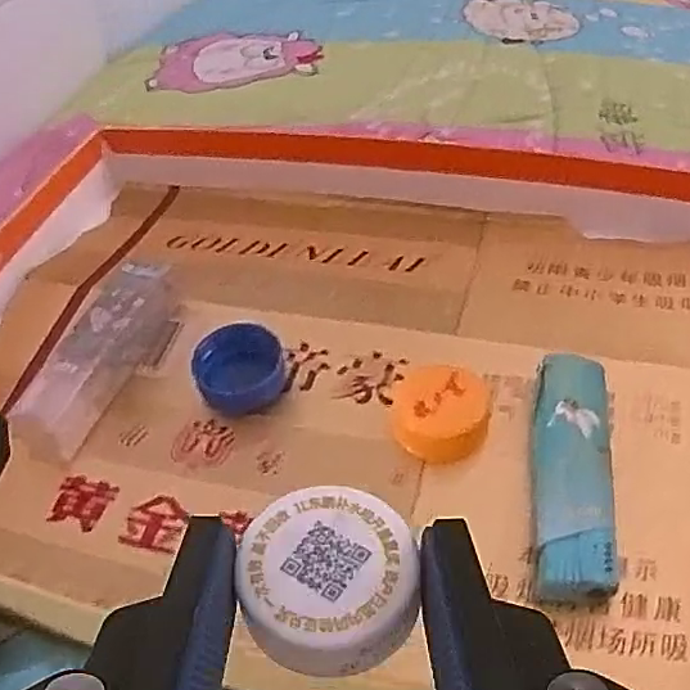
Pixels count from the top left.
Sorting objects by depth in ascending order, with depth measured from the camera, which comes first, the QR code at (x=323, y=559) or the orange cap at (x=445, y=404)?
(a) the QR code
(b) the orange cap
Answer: (a) the QR code
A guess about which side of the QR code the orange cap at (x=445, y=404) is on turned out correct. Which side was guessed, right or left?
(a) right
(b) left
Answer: (a) right
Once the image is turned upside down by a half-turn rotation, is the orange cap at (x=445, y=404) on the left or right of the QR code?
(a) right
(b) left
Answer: (b) left
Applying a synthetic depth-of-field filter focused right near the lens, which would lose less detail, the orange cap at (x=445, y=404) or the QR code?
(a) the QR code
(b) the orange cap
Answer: (a) the QR code
